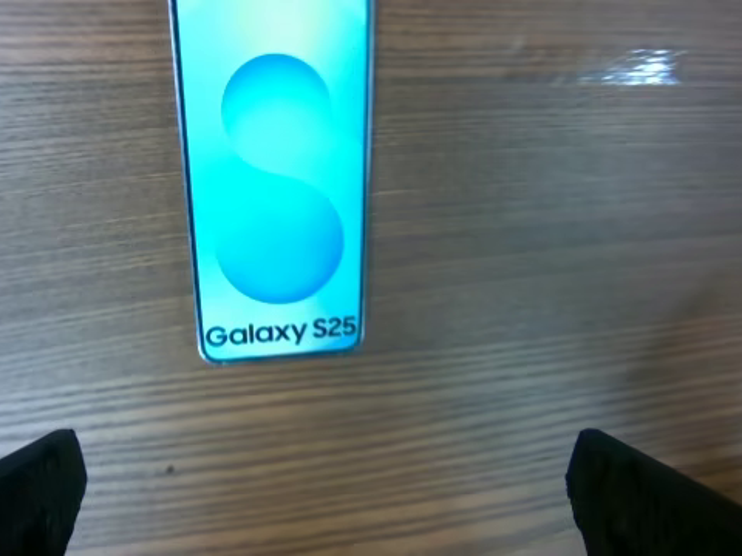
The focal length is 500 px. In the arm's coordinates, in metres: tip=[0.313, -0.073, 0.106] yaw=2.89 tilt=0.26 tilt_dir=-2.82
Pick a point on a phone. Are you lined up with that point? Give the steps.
Phone: pixel (272, 54)
Spot straight below the gripper: (267, 274)
Offset right in the image ≈ 0.004 m
Offset up in the image ≈ 0.081 m
Image right, in the arm's axes = (cos(yaw), sin(yaw)) = (cos(2.89), sin(2.89)) = (-0.969, 0.249)
Image up, in the arm's axes = (-sin(yaw), cos(yaw)) = (-0.249, -0.969)
Move = offset right × image right + offset up × image up = 0.004 × (-0.969, 0.249) + 0.081 × (-0.249, -0.969) = (-0.024, -0.077) m
New position = tip + move = (0.313, -0.073) + (-0.024, -0.077) = (0.289, -0.150) m
Distance to move = √((-0.024)² + (-0.077)²) = 0.081 m
Lined up (within 0.02 m)? 0.081 ≥ 0.02, so no
